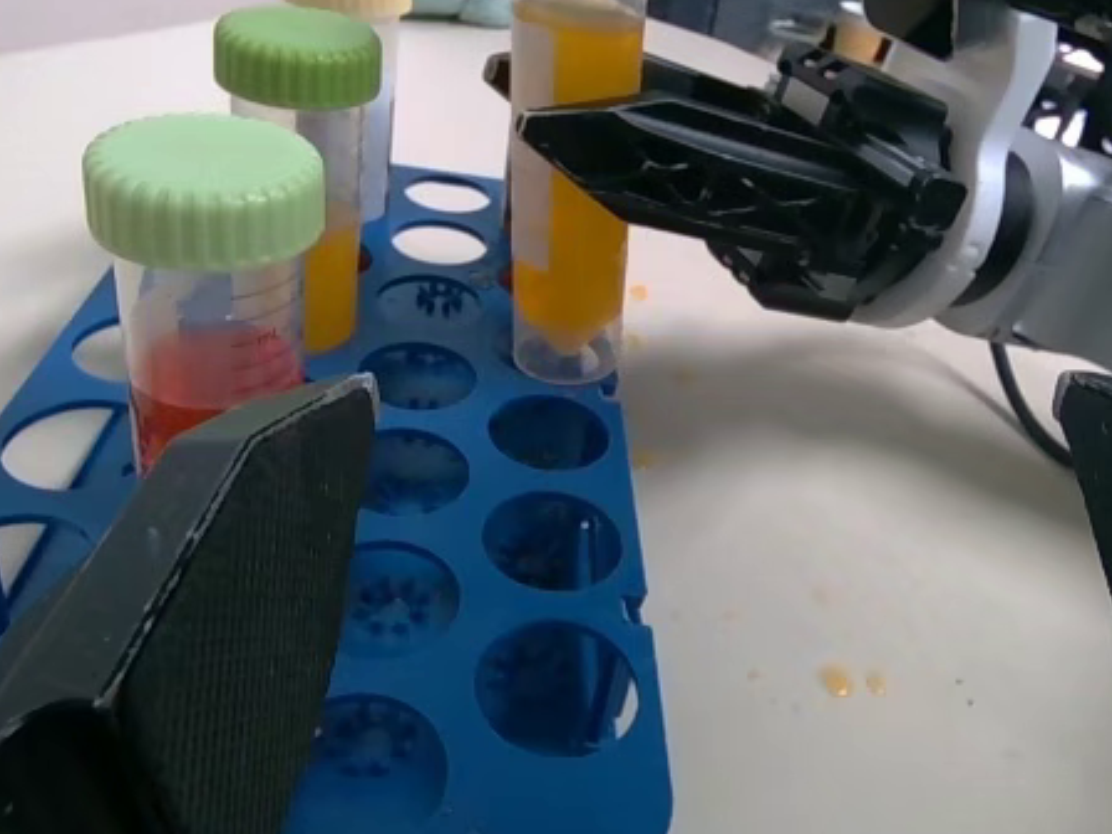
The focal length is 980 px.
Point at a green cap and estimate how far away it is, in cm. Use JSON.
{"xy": [189, 189], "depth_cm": 14.0}
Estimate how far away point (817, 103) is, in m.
0.24
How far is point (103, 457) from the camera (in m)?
0.20
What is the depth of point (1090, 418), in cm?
9.4
